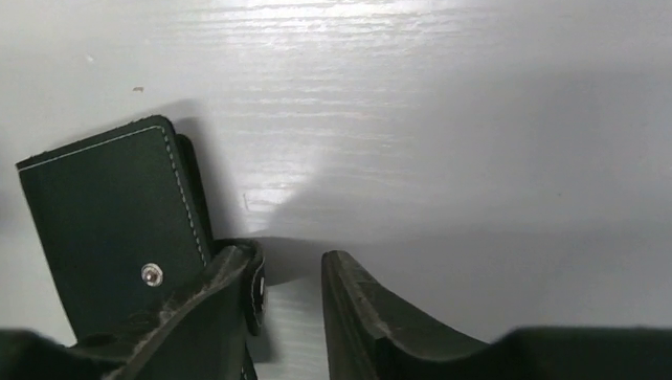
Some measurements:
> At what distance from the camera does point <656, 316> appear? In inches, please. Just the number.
5.4
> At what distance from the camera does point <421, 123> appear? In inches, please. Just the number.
5.5
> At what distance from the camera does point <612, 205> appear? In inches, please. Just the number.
5.3
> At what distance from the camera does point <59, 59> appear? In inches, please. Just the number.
6.5
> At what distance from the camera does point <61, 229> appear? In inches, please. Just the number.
6.7
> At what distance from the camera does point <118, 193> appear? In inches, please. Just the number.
6.4
